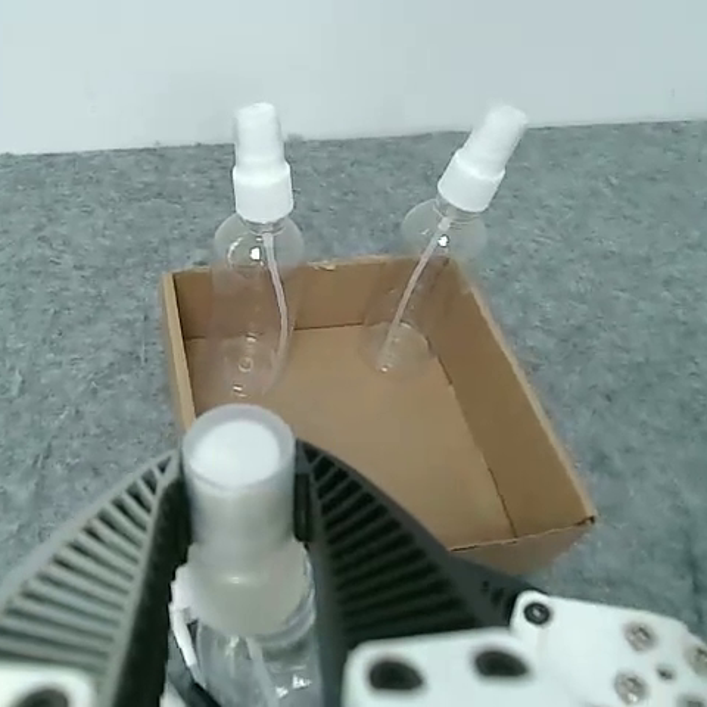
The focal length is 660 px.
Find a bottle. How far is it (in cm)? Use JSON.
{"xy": [441, 229], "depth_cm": 30.0}
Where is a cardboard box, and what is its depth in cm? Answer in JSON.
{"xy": [457, 441], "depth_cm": 33.9}
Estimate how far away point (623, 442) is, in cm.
35.4
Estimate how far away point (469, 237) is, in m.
0.302
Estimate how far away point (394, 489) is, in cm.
31.8
